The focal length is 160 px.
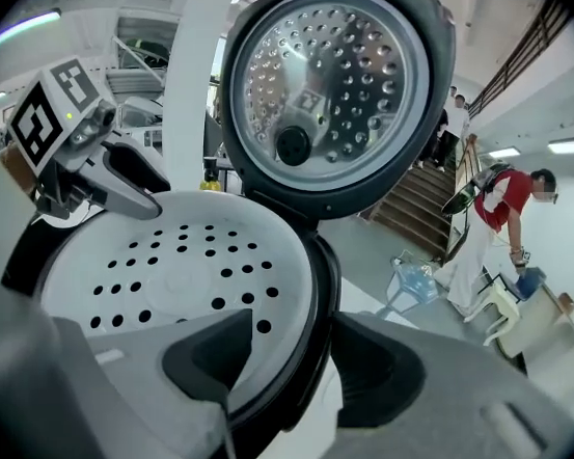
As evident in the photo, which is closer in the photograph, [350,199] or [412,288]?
[350,199]

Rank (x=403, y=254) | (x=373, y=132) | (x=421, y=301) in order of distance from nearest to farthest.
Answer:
(x=373, y=132) → (x=421, y=301) → (x=403, y=254)

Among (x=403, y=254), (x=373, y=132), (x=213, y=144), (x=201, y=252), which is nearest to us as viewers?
(x=373, y=132)

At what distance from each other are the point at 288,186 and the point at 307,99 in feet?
0.332

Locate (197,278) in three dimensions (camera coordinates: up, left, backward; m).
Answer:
(-0.044, 0.080, -0.127)

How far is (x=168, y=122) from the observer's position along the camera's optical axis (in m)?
0.749

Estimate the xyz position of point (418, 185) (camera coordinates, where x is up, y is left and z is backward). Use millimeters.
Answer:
(766, -2225, -2134)

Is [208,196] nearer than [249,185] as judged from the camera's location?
Yes

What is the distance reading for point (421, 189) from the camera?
2086 millimetres

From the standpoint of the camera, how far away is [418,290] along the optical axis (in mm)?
173

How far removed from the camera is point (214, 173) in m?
0.374

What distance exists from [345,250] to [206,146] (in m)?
1.470

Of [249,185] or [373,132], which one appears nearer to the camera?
[373,132]

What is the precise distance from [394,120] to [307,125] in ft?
0.287

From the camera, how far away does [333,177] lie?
155 mm

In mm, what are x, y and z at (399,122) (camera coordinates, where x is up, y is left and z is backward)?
(89, -91, -97)

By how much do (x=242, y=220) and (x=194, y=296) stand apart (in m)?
0.084

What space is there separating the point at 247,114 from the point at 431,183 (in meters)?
3.259

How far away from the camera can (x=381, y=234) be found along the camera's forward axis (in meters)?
1.837

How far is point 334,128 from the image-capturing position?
0.137 metres

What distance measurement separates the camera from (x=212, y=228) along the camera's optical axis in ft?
0.531

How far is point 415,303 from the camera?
0.172 m

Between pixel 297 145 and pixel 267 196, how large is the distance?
7.8cm
